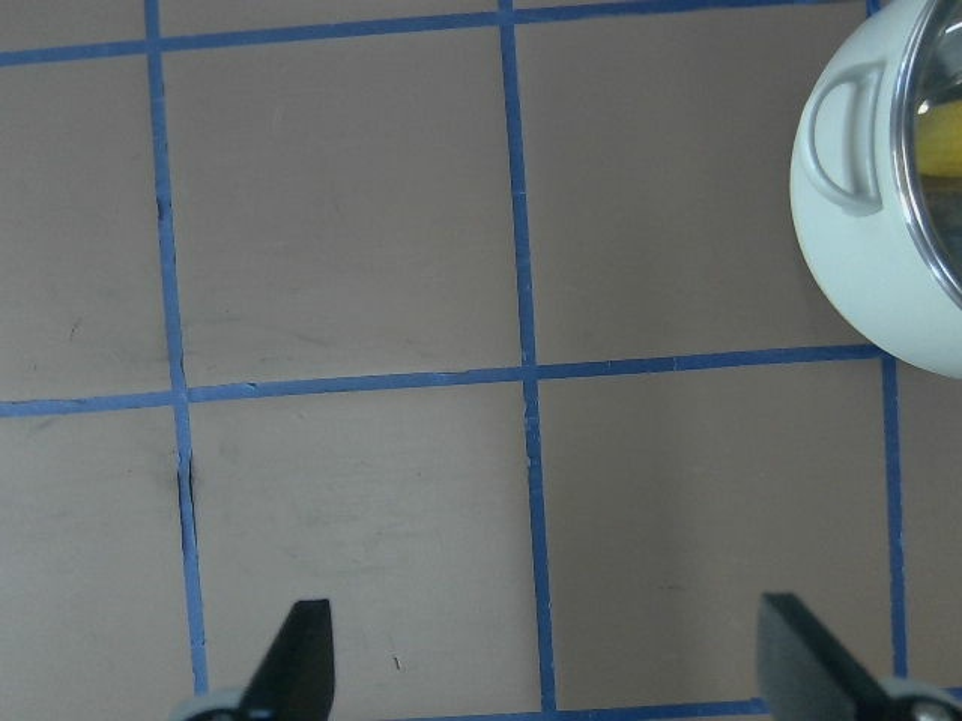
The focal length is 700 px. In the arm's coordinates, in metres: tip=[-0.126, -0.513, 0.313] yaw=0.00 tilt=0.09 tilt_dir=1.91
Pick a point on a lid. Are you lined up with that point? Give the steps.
Lid: pixel (934, 116)
Going straight down, the gripper lands at: (518, 440)
Gap right in the image ≈ 0.230 m
Gap up in the image ≈ 0.187 m
Image right, in the arm's axes = (cos(yaw), sin(yaw)) = (cos(0.00), sin(0.00)) = (1.000, 0.000)
Image up, in the arm's axes = (-sin(yaw), cos(yaw)) = (0.000, 1.000)
Move = gap right × image right + gap up × image up = 0.230 × (1.000, 0.000) + 0.187 × (0.000, 1.000) = (0.230, 0.187) m
New position = tip + move = (-0.126, -0.513) + (0.230, 0.187) = (0.104, -0.326) m
Distance to move = √(0.230² + 0.187²) = 0.296 m
Lined up (within 0.02 m)? 0.296 ≥ 0.02, so no
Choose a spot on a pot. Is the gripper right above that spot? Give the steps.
Pot: pixel (877, 156)
Going straight down, the gripper lands at: (518, 440)
Gap right in the image ≈ 0.174 m
Gap up in the image ≈ 0.152 m
Image right, in the arm's axes = (cos(yaw), sin(yaw)) = (cos(0.00), sin(0.00)) = (1.000, 0.000)
Image up, in the arm's axes = (-sin(yaw), cos(yaw)) = (0.000, 1.000)
Move = gap right × image right + gap up × image up = 0.174 × (1.000, 0.000) + 0.152 × (0.000, 1.000) = (0.174, 0.152) m
New position = tip + move = (-0.126, -0.513) + (0.174, 0.152) = (0.048, -0.361) m
Distance to move = √(0.174² + 0.152²) = 0.231 m
Lined up (within 0.02 m)? 0.231 ≥ 0.02, so no
